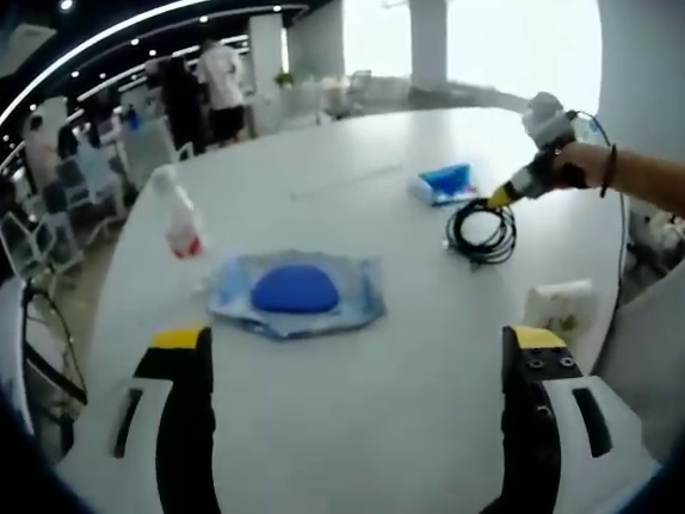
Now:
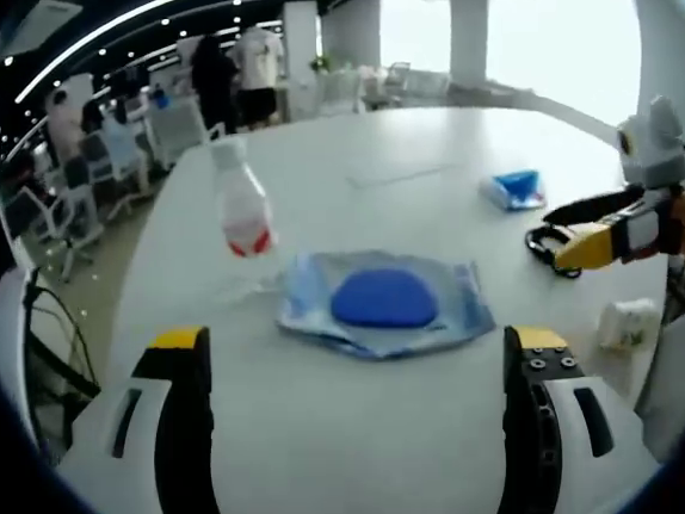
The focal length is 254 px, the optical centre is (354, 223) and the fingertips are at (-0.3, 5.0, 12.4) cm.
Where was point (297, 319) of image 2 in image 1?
[223, 307]
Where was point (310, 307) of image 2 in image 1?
[234, 297]
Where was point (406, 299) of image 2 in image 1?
[311, 290]
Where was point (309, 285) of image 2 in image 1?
[235, 281]
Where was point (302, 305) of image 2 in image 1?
[228, 296]
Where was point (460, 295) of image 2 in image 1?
[360, 285]
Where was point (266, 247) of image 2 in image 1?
[199, 250]
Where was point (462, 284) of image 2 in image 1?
[363, 275]
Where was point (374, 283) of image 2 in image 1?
[286, 277]
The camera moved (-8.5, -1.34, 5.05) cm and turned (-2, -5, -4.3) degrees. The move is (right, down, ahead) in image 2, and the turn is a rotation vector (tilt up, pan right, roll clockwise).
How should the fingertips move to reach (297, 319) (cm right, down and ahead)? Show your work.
Match in image 1: (223, 307)
Lens distortion: too large to triangulate
Depth by eye ≈ 23.1 cm
Right of the camera ≈ -5.6 cm
Down from the camera ≈ 9.4 cm
From the fingertips = (right, down, depth) − fingertips = (-5.6, 9.4, 23.1) − (-0.3, 5.0, 12.4) = (-5.3, 4.4, 10.7) cm
Is that point where the fingertips would close? no
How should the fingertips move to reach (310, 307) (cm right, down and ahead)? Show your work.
Match in image 1: (234, 297)
Lens distortion: too large to triangulate
Depth by eye ≈ 24.6 cm
Right of the camera ≈ -4.5 cm
Down from the camera ≈ 8.6 cm
From the fingertips = (right, down, depth) − fingertips = (-4.5, 8.6, 24.6) − (-0.3, 5.0, 12.4) = (-4.2, 3.6, 12.2) cm
Is that point where the fingertips would close? no
